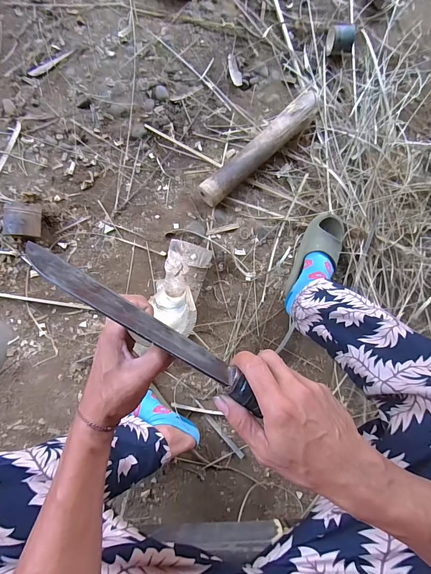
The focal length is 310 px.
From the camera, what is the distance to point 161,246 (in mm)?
774

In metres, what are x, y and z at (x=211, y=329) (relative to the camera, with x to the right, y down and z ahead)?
(-0.009, 0.106, 0.775)

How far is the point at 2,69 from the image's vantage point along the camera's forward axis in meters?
0.753

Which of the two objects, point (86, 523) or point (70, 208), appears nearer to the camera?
point (86, 523)

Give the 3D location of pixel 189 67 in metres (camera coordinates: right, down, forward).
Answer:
(-0.067, -0.570, 0.797)

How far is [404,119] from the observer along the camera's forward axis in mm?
834

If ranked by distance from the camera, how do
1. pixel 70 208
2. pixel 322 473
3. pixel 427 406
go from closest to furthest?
pixel 322 473 → pixel 427 406 → pixel 70 208

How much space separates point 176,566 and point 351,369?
1.216 ft

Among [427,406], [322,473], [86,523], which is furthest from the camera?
[427,406]

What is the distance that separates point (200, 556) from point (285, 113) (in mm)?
881

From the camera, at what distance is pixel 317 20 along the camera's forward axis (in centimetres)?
84.8

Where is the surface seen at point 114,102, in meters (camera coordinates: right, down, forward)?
(-0.255, -0.464, 0.774)

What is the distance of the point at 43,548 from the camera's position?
0.251 meters

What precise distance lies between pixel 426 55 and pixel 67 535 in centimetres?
129.1

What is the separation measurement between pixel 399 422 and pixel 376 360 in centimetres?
9.8

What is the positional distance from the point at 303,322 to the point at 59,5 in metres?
0.987

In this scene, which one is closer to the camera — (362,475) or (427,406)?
(362,475)

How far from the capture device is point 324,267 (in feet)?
2.441

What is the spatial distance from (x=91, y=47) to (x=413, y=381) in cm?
100.4

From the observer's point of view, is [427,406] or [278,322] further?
[278,322]

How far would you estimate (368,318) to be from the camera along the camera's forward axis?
562 millimetres

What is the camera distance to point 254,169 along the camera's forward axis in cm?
77.4

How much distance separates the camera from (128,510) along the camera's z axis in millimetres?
709
